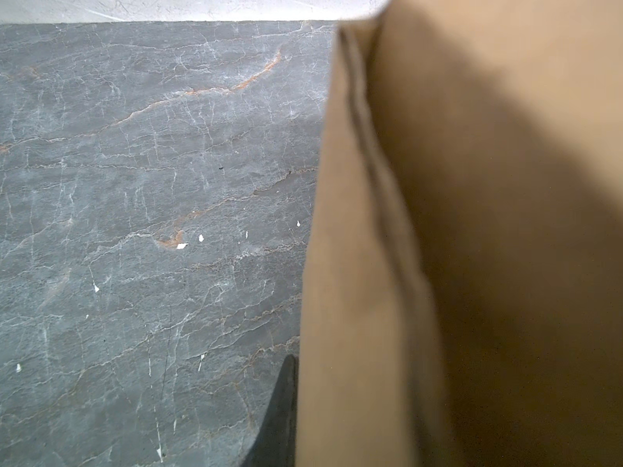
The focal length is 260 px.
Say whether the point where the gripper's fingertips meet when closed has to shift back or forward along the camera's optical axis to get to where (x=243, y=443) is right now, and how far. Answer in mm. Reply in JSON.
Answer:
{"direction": "forward", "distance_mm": 50}

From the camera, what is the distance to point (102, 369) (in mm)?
157

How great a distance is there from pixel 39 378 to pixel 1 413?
0.021m

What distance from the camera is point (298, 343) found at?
168 mm

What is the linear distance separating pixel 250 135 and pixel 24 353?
0.206 metres

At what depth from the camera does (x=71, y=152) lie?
217 mm

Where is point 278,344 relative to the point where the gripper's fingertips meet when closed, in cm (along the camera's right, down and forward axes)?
(-1.8, 1.8, 7.0)

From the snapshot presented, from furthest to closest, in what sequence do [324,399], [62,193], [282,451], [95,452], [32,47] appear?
[32,47]
[62,193]
[95,452]
[324,399]
[282,451]

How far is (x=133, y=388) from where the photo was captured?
0.154m

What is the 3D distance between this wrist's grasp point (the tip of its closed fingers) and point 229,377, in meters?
0.084

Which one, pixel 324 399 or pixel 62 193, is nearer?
pixel 324 399

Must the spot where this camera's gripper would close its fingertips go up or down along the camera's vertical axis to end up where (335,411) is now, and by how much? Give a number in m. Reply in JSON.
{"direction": "down", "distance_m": 0.024}

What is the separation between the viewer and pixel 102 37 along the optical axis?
27.9 centimetres

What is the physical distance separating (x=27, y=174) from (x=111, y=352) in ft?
0.540

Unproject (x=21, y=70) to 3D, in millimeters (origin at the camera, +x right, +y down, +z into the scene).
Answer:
(-297, -155, 254)

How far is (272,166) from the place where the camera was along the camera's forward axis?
220mm

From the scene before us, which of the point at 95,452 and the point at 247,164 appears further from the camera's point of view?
the point at 247,164

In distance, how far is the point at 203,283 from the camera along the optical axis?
0.179 meters

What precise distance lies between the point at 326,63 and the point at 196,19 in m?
0.170

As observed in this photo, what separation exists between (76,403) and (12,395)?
3.7 cm

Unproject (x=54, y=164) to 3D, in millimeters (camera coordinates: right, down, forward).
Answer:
(-216, -54, 212)

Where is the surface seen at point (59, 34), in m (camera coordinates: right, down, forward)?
(-0.285, -0.210, 0.279)

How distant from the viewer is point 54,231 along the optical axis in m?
0.189

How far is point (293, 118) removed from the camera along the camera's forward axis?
0.793 feet

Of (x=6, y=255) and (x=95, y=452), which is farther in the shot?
(x=6, y=255)

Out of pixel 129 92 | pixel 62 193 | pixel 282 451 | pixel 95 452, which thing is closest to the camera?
pixel 282 451

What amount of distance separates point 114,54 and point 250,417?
349 millimetres
